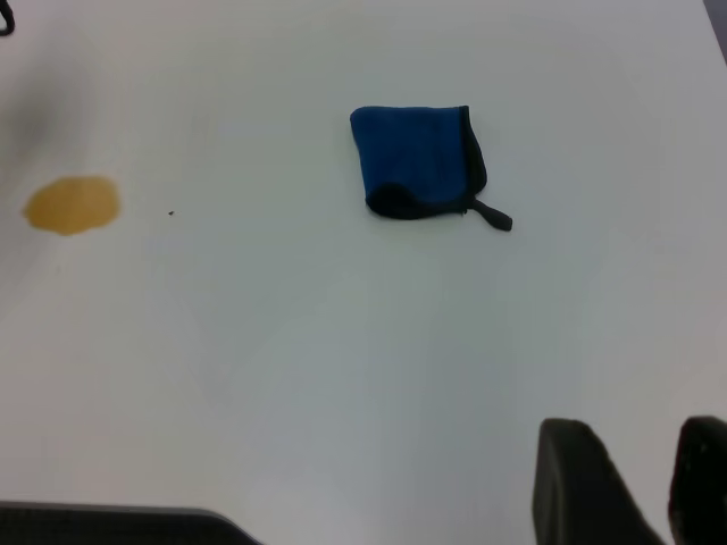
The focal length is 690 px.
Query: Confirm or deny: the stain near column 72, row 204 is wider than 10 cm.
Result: no
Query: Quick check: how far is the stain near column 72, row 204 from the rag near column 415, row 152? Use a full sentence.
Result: The estimated distance from the rag near column 415, row 152 to the stain near column 72, row 204 is 29.9 cm.
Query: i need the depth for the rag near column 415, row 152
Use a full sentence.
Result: The range from the camera to the rag near column 415, row 152 is 60.9 cm.
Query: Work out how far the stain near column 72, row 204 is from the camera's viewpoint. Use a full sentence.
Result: From the viewpoint of this photo, the stain near column 72, row 204 is 59.7 cm away.
